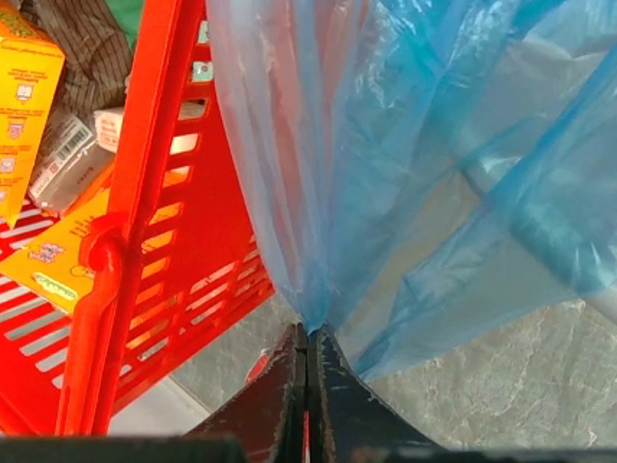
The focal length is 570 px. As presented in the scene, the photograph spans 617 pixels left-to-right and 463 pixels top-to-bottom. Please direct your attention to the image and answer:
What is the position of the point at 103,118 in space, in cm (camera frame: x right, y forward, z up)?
(-13.6, 38.0, 7.4)

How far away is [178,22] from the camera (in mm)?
184

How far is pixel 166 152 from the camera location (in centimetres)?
21.3

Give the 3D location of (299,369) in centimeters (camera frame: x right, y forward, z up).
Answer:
(-0.2, 10.9, -2.7)

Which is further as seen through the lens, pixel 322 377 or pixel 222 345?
pixel 222 345

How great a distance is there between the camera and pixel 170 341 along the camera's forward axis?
0.324 metres

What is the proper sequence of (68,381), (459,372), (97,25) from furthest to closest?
(459,372), (97,25), (68,381)

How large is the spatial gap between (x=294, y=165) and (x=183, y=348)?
23.4cm

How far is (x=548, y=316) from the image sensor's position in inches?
14.39

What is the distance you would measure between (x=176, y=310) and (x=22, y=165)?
0.543ft

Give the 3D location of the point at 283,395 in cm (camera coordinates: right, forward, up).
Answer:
(-0.4, 9.3, -2.8)

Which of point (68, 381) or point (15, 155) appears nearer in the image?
point (68, 381)

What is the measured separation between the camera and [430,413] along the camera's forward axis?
1.409 ft

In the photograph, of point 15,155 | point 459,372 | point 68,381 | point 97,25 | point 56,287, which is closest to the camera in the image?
point 68,381

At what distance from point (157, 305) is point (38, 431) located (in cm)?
9.5

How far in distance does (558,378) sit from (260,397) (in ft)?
1.100

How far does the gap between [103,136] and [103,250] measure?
0.638 ft

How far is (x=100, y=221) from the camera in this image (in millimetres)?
212

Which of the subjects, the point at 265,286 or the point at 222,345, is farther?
the point at 222,345

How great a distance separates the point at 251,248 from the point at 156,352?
85 millimetres

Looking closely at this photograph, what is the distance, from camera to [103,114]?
37.9cm

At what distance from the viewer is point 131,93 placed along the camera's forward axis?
0.197m

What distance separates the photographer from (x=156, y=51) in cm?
18.7
